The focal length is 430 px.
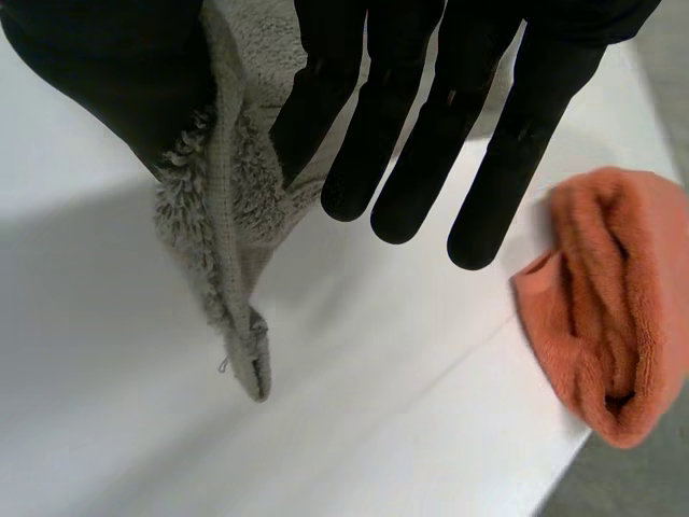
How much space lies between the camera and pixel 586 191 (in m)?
0.295

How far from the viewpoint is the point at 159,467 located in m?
0.174

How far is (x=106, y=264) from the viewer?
0.561 feet

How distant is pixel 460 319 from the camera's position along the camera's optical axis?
288mm

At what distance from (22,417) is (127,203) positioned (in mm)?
88

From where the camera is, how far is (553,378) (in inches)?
12.74

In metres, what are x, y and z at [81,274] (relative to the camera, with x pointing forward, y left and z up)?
(0.166, 0.102, -0.008)

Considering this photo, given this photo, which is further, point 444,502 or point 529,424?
point 529,424

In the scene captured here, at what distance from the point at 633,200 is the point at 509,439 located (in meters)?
0.184

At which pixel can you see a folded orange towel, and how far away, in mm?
[603, 303], 300 mm

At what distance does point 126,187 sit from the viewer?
177 millimetres

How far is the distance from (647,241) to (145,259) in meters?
0.302

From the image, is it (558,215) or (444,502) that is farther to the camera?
(558,215)

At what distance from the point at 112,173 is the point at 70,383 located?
8.4cm

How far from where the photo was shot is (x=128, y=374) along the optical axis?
0.562ft

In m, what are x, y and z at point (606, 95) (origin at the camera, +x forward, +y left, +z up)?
(0.487, -0.308, 0.185)

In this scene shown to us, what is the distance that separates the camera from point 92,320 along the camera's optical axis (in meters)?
0.167

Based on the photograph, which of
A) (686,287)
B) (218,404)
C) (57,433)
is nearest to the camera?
(57,433)
